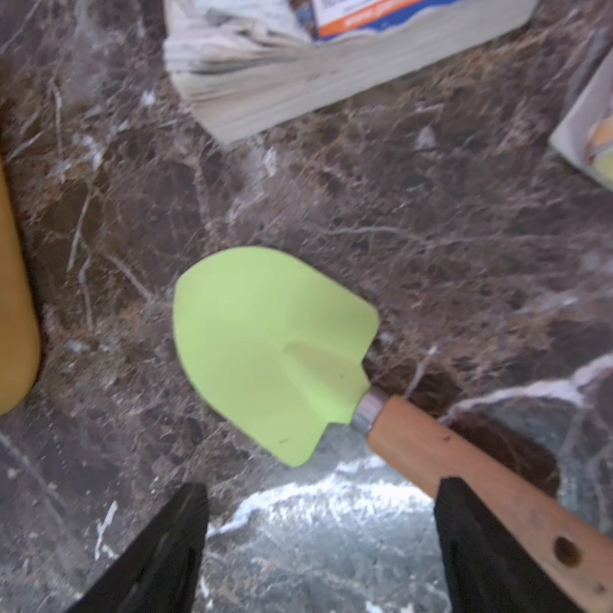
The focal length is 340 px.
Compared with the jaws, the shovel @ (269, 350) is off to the left.
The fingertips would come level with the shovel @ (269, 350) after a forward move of 6.8 centimeters.
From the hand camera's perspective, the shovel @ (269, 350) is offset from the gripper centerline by 0.2 centimeters up.
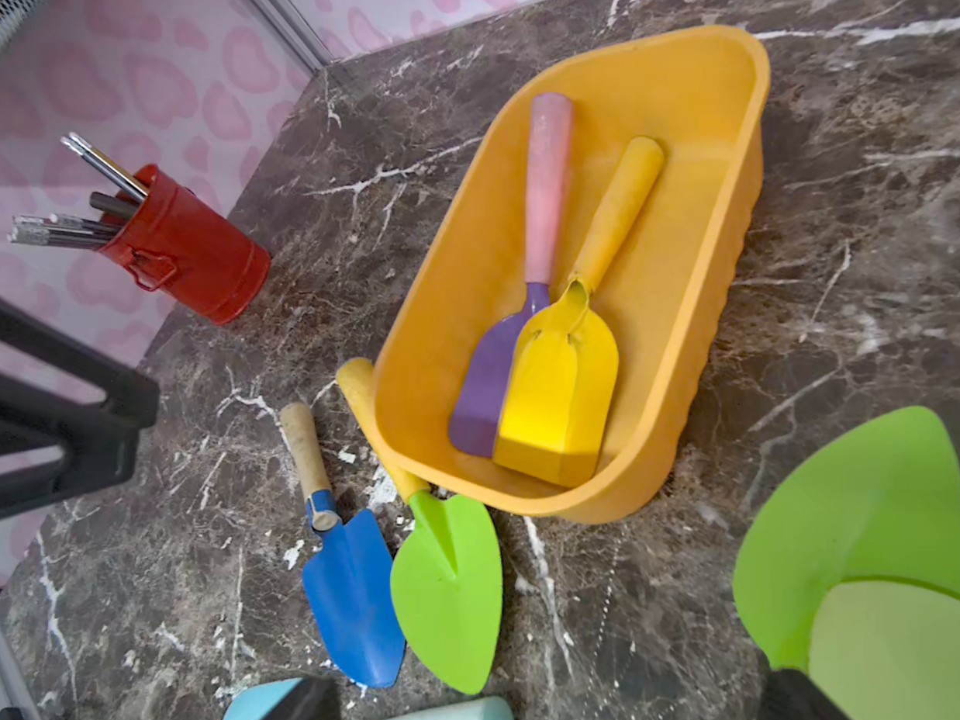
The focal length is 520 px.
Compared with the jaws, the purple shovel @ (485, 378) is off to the left.
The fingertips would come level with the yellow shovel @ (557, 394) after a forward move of 18.2 centimeters.
